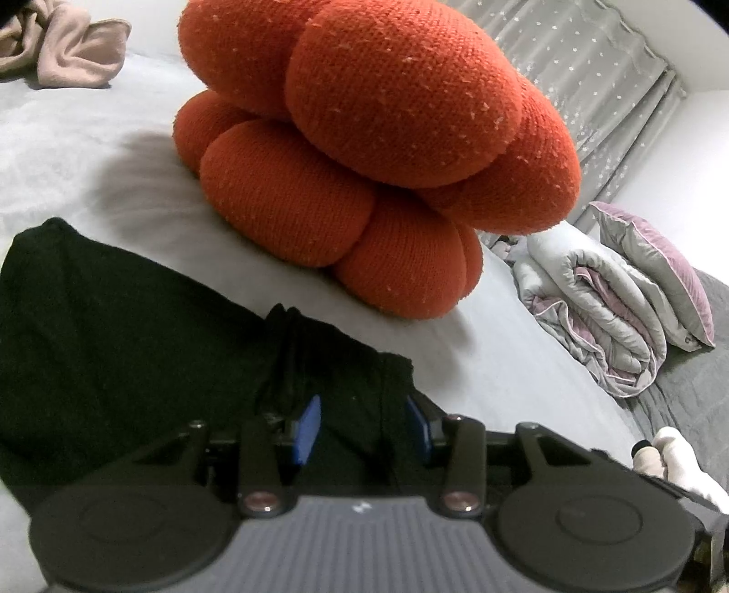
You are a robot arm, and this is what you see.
1. Work out how far point [406, 210] is from the big orange knitted pumpkin cushion located at [364, 150]. Report lengths in inches. Round it. Just the number.
3
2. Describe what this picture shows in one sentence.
A gripper is over a bed with dark fabric laid on it, near a plump, lobed cushion and some folded bedding.
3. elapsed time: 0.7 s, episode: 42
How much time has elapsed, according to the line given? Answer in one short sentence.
The elapsed time is 0.7 s.
4. How much distance lies between the pale grey bed located at [478, 365] and the black garment located at [114, 346], point to point? Report lengths in inches. Round it. Just the number.
12
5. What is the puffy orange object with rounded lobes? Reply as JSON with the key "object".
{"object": "cushion"}
6. Kindly provide the distance between point [213, 148] and the rolled grey-and-pink quilt located at [597, 309]. Report lengths in inches. Round it. Just the number.
32
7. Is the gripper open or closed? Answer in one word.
Open
